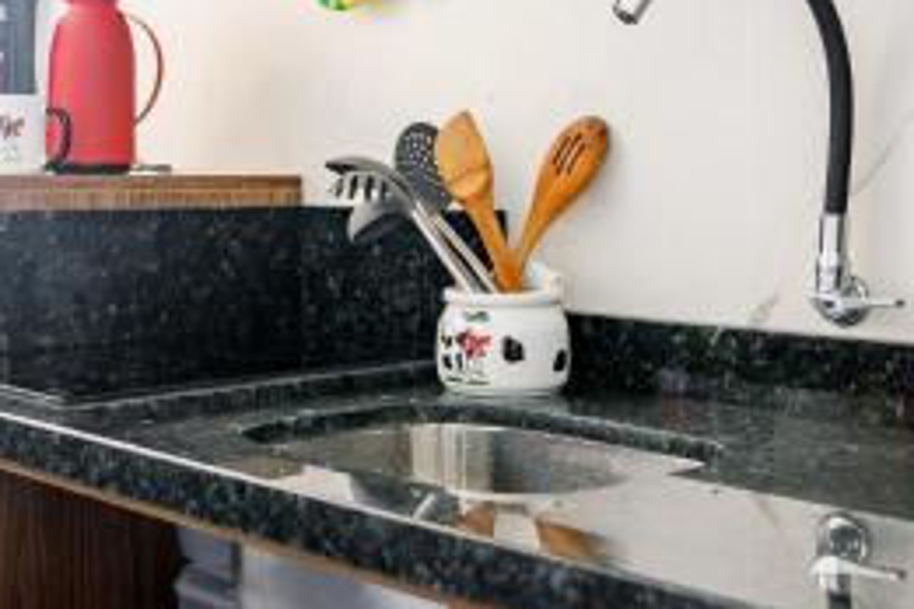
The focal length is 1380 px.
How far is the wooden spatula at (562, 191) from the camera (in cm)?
150.4
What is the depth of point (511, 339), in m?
1.406
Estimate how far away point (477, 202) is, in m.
1.515
